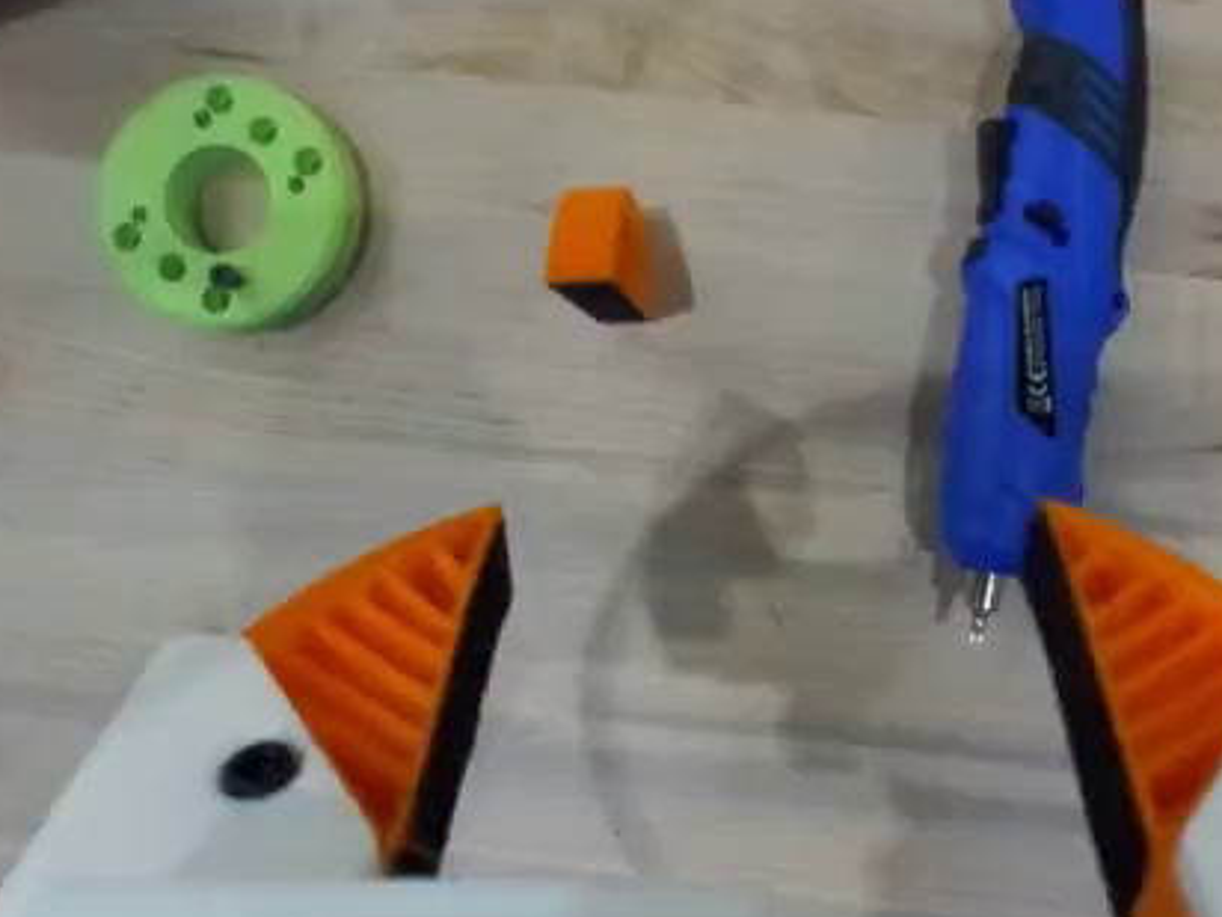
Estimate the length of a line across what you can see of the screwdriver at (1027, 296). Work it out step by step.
Actual size: about 5.5 cm
Edges: (961, 288), (1125, 309)
Size in pixels = sqrt((1125 - 961)^2 + (309 - 288)^2) = 165 px
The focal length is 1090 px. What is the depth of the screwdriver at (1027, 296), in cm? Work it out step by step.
Distance from the camera = focal length * actual size / size in pixels = 1090 * 5.5 / 165 = 36.3 cm
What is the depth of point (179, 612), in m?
0.401
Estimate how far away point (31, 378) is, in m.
0.401
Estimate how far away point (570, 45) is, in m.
0.393
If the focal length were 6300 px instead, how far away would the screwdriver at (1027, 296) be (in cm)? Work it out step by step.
Distance from the camera = focal length * actual size / size in pixels = 6300 * 5.5 / 165 = 210.0 cm
